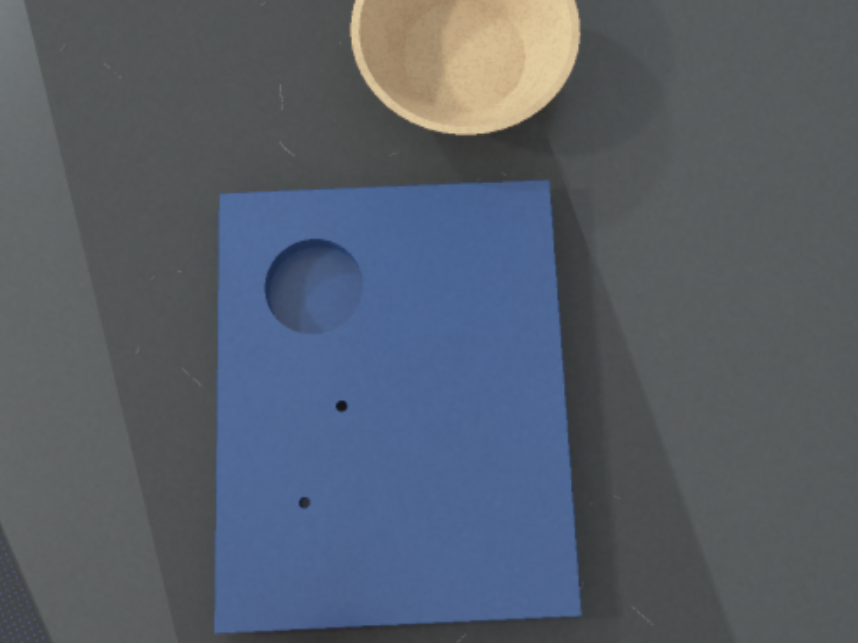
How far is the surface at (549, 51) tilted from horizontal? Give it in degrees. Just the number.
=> 54
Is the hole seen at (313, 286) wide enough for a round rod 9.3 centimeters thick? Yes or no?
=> no
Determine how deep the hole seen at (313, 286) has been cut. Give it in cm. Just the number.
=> 1.3
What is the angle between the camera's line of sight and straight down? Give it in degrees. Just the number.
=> 12
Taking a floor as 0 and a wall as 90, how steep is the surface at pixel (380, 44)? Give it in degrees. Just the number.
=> 53
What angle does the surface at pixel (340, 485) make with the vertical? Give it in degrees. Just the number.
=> 90
